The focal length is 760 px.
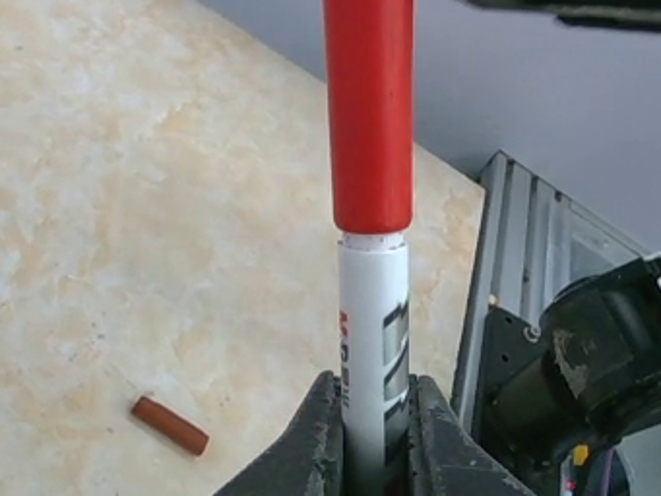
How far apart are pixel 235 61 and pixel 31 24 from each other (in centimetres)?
15.5

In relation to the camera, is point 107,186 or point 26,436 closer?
point 26,436

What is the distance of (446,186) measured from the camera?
663 mm

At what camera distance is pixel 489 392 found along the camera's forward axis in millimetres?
515

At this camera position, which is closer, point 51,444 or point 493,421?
point 51,444

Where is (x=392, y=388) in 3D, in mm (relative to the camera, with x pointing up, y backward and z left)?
(-20, -107, -9)

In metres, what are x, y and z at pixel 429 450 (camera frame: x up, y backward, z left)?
(-0.028, -0.101, -0.013)

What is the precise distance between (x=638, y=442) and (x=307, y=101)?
38.3 centimetres

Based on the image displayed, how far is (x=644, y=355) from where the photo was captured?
0.40 meters

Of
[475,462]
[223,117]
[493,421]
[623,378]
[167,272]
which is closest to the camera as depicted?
[475,462]

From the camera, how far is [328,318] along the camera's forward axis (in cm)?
49.8

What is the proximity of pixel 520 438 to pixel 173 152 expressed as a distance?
0.984ft

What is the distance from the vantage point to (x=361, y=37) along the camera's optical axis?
9.3 centimetres

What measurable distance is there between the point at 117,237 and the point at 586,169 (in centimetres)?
46.9

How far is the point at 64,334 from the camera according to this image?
0.40 meters

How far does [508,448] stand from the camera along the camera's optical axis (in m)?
0.48

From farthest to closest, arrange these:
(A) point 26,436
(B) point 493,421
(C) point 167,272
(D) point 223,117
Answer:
(D) point 223,117 > (B) point 493,421 > (C) point 167,272 > (A) point 26,436

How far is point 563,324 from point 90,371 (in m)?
0.26

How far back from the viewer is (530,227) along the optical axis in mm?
686

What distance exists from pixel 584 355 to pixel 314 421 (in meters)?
0.34

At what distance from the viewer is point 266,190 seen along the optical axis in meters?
0.55

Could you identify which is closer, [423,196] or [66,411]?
[66,411]

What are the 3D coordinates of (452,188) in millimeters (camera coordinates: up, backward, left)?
(51, -666, -108)
